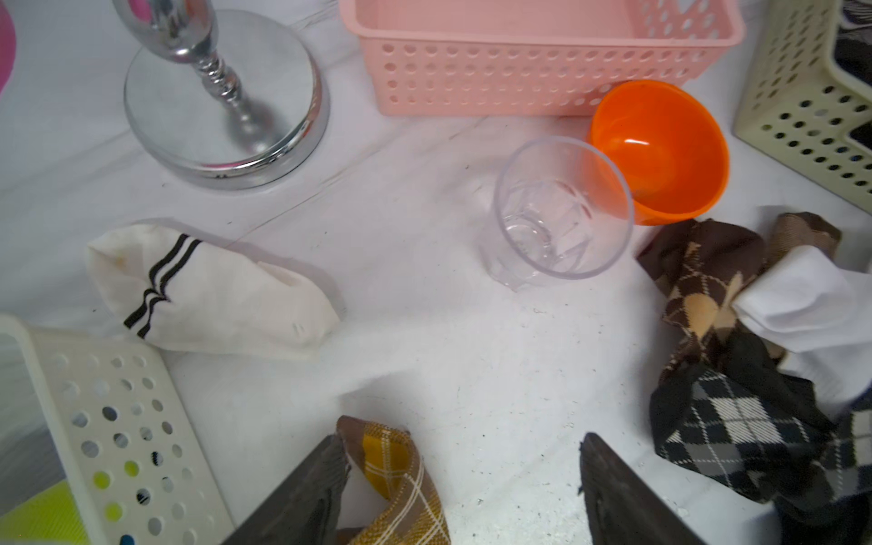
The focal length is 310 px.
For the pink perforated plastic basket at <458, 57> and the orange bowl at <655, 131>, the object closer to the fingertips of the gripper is the pink perforated plastic basket.
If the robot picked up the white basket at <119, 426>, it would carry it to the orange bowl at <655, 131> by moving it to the right in the frame.
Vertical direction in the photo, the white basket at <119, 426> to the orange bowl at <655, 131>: up.
